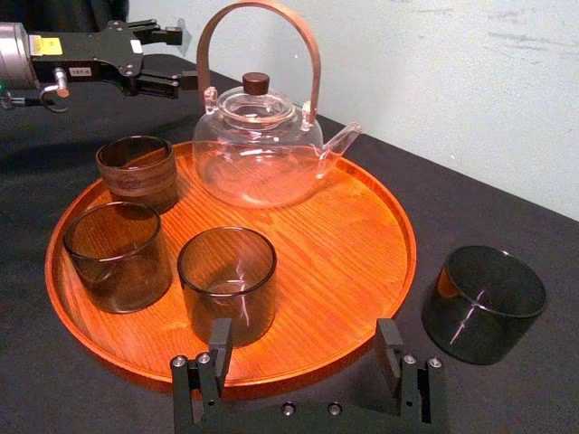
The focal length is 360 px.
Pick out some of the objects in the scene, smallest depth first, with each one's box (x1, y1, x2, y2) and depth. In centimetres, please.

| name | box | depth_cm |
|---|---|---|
| dark glass cup | [177, 227, 277, 347] | 29.0 |
| dark glass cup | [422, 246, 546, 364] | 29.0 |
| dark glass cup | [64, 202, 172, 313] | 30.5 |
| dark glass cup | [96, 136, 177, 213] | 32.0 |
| round wooden tray | [45, 142, 416, 399] | 33.0 |
| clear glass teapot | [193, 0, 361, 208] | 34.0 |

